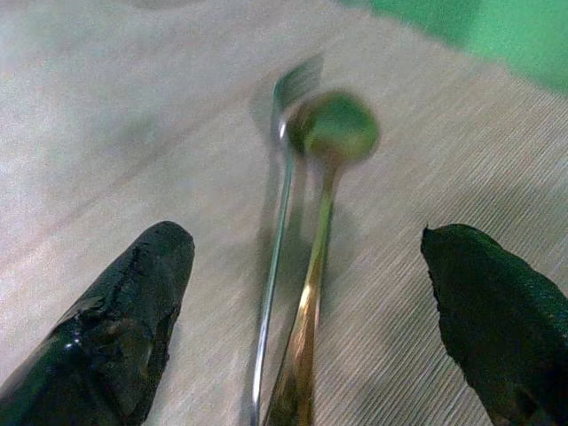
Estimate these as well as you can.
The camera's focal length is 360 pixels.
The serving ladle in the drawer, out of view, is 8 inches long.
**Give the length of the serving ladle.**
8 inches

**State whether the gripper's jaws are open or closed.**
Open

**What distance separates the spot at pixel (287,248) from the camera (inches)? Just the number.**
6

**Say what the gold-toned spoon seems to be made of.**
The spoon seems to be made of shiny metal.

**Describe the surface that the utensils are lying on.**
A pale beige, cloth-like surface

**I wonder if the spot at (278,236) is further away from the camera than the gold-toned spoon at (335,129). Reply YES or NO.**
NO

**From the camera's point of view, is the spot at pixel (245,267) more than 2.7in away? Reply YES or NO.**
YES

